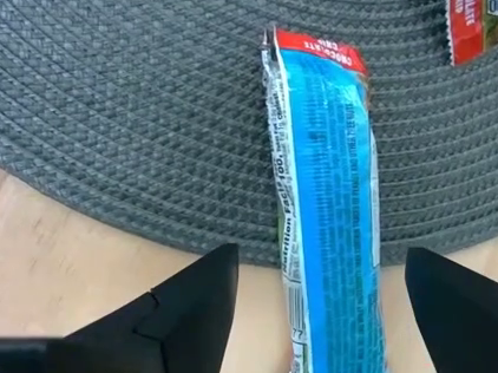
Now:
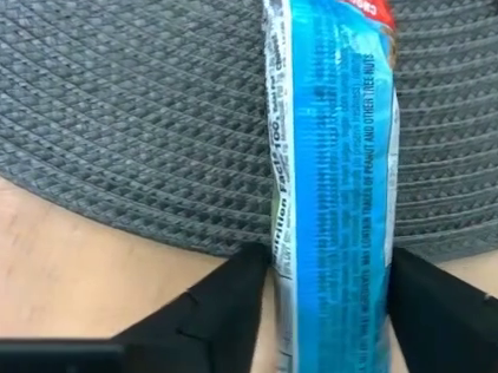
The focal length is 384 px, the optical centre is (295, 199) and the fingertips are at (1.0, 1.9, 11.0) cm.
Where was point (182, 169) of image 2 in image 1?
[185, 184]
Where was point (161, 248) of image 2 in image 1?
[164, 249]
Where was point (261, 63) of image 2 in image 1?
[253, 98]
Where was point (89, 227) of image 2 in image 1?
[102, 230]
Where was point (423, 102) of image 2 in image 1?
[384, 133]
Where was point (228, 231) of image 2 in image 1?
[222, 237]
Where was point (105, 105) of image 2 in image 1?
[122, 129]
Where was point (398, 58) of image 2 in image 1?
[368, 100]
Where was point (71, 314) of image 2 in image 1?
[86, 304]
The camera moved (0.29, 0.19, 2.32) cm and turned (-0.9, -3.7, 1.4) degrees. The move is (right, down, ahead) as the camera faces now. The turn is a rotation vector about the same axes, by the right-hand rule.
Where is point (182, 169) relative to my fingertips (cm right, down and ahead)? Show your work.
Same point in image 1: (185, 184)
Lens distortion: small
Corrected for the turn = (185, 184) rotated by (0.9, 3.7, -1.4) degrees = (211, 181)
Shift in x = 211 - 182 = 29 px
Pixels from centre = 211 - 295 = -84 px
Depth = (focal length * move right - pixels from centre * move ahead) / shift = (384 * 0.29 - (-84) * 2.32) / 29 = (111.36 - (-194.88)) / 29 = 306.24 / 29 = 10.6 cm
Right of the camera = (x - centre x) * depth / focal length = (182 - 295) * 10.6 / 384 = -3.1 cm
Down from the camera = (y - centre y) * depth / focal length = (169 - 199) * 10.6 / 384 = -0.8 cm
Offset = (right, down, depth) - fingertips = (-3.1, -0.8, 10.6) - (1.0, 1.9, 11.0) = (-4.1, -2.7, -0.4) cm
Between the fingers? no
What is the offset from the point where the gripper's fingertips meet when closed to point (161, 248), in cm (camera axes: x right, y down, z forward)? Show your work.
Same point in image 1: (164, 249)
Lens distortion: small
Corrected for the turn = (164, 249) rotated by (0.9, 3.7, -1.4) degrees = (192, 245)
Shift in x = 192 - 161 = 31 px
Pixels from centre = 192 - 295 = -103 px
Depth = (focal length * move right - pixels from centre * move ahead) / shift = (384 * 0.29 - (-103) * 2.32) / 31 = (111.36 - (-238.96)) / 31 = 350.32 / 31 = 11.3 cm
Right of the camera = (x - centre x) * depth / focal length = (161 - 295) * 11.3 / 384 = -3.9 cm
Down from the camera = (y - centre y) * depth / focal length = (248 - 199) * 11.3 / 384 = 1.4 cm
Offset = (right, down, depth) - fingertips = (-3.9, 1.4, 11.3) - (1.0, 1.9, 11.0) = (-4.9, -0.5, 0.3) cm
Between the fingers? no
